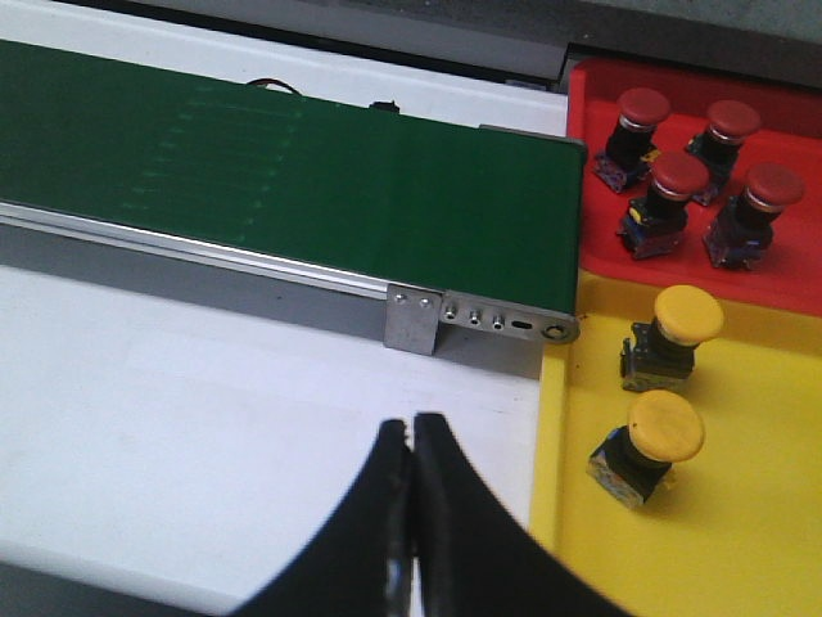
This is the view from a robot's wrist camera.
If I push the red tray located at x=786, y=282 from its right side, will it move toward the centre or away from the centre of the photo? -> Toward the centre.
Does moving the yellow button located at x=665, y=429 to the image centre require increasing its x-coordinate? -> No.
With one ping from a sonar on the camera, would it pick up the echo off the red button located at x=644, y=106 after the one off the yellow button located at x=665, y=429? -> Yes.
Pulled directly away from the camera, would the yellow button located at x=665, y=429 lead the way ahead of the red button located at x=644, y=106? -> No.
